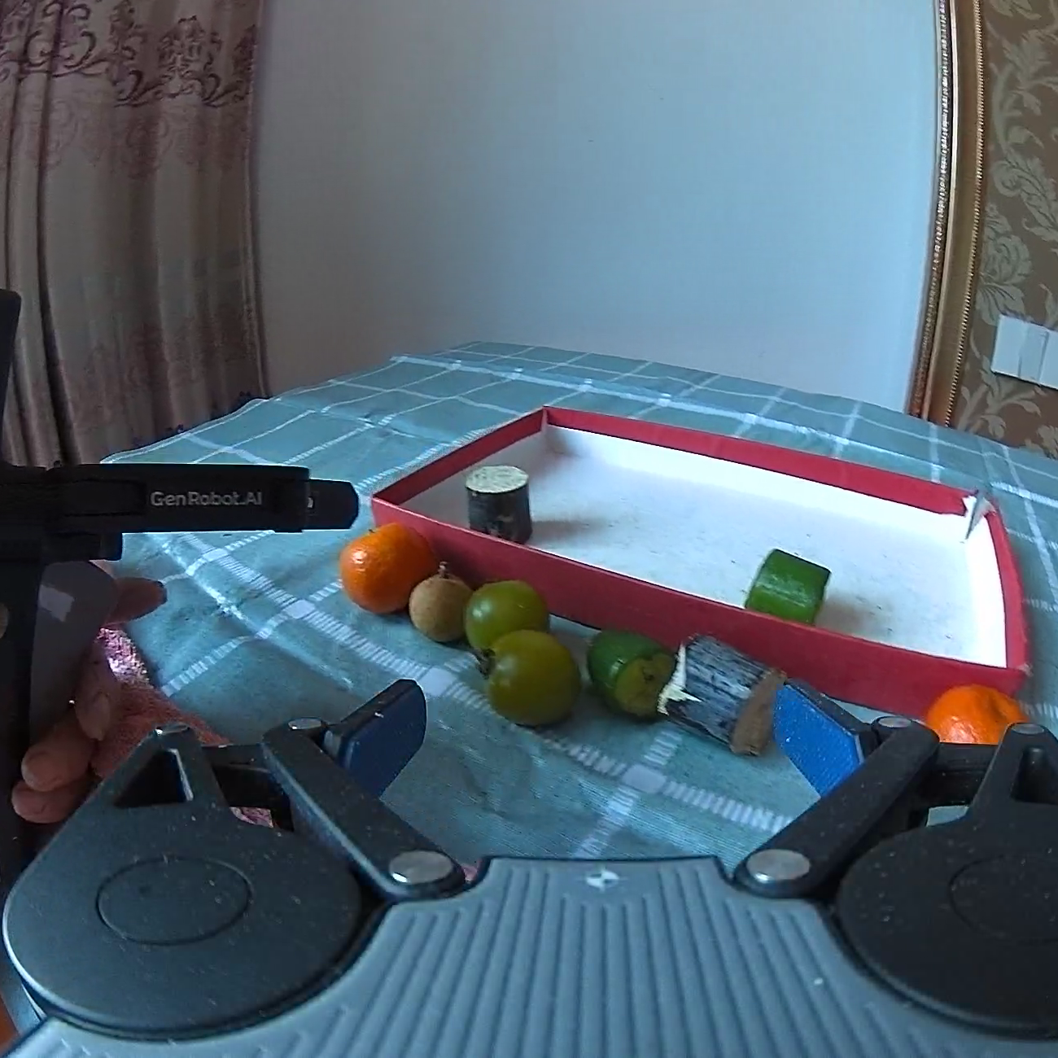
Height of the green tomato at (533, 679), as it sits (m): 0.029
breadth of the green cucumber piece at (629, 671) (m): 0.030
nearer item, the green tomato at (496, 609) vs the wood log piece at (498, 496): green tomato
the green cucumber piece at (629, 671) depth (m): 0.202
